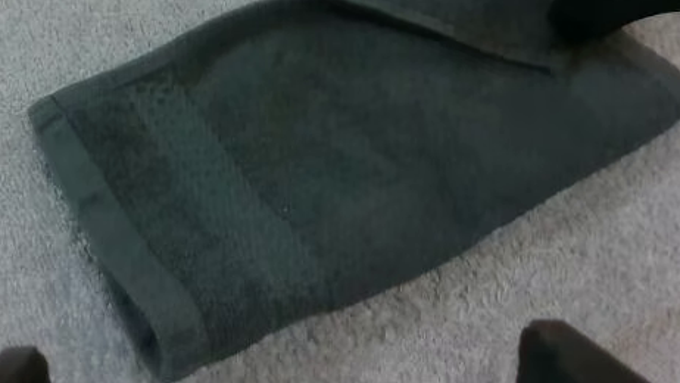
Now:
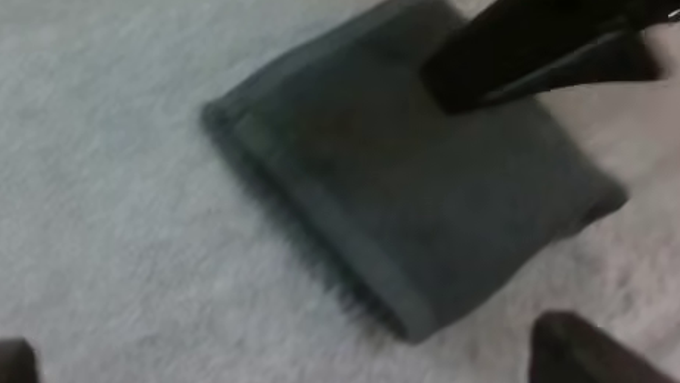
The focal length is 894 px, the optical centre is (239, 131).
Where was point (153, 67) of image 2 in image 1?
out of view
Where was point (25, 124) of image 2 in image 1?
[124, 39]
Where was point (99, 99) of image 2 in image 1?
[195, 14]
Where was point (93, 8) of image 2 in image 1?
out of view
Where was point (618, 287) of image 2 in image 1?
out of view
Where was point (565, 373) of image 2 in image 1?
on the gripper
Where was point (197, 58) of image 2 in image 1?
out of view
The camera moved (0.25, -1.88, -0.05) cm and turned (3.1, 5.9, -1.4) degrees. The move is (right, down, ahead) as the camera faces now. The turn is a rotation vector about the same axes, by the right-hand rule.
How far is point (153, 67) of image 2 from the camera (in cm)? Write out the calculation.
Same point in image 1: out of view, so can't triangulate
Depth by eye ≈ 45.0 cm
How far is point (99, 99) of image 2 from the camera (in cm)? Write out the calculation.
Same point in image 1: (195, 14)
Lens distortion: small
With the camera's turn undone = (195, 14) rotated by (-3.1, -5.9, 1.4) degrees = (105, 60)
Shift in y = 60 - 99 = -39 px
Pixels from centre = 60 - 131 = -71 px
Depth = (focal length · move down - pixels from centre · move ahead) / shift = (894 · (-1.88) - (-71) · (-0.05)) / (-39) = (-1680.72 - 3.55) / (-39) = -1684.27 / (-39) = 43.2 cm
